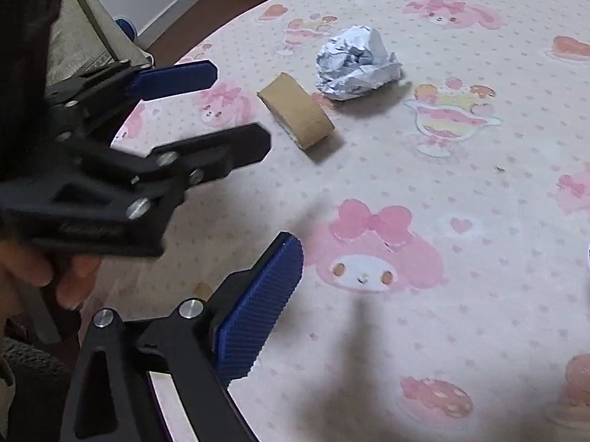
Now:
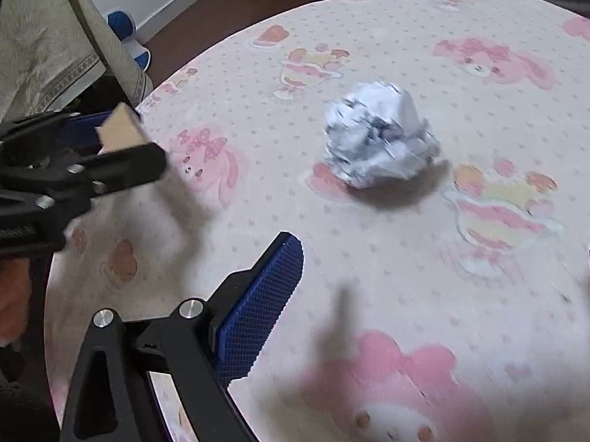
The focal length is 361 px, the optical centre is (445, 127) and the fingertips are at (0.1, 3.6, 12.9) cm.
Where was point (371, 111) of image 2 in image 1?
[349, 43]
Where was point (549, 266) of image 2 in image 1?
[488, 148]
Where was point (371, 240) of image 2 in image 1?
[351, 138]
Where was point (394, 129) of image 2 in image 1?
[366, 55]
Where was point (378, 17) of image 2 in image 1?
out of view
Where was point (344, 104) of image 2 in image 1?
[330, 42]
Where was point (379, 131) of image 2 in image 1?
[356, 57]
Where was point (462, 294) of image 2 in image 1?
[419, 170]
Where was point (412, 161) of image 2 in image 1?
[379, 74]
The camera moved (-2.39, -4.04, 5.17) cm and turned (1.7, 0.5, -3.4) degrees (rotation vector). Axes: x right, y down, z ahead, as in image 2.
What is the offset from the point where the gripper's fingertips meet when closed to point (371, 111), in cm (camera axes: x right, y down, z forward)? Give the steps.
In image 1: (349, 43)
Lens distortion: too large to triangulate
Depth by eye ≈ 15.4 cm
Right of the camera = (x − centre x) × depth ÷ focal length = (371 − 445) × 15.4 ÷ 361 = -3.2 cm
Down from the camera = (y − centre y) × depth ÷ focal length = (111 − 127) × 15.4 ÷ 361 = -0.7 cm
From the fingertips = (right, down, depth) − fingertips = (-3.2, -0.7, 15.4) − (0.1, 3.6, 12.9) = (-3.3, -4.3, 2.5) cm
Would the fingertips close on that exact spot? no
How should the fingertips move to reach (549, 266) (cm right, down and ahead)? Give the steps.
In image 1: (488, 148)
Lens distortion: too large to triangulate
Depth by eye ≈ 13.8 cm
Right of the camera ≈ 4.4 cm
Down from the camera ≈ 5.8 cm
From the fingertips = (right, down, depth) − fingertips = (4.4, 5.8, 13.8) − (0.1, 3.6, 12.9) = (4.3, 2.2, 0.9) cm
Would the fingertips close on that exact spot? no
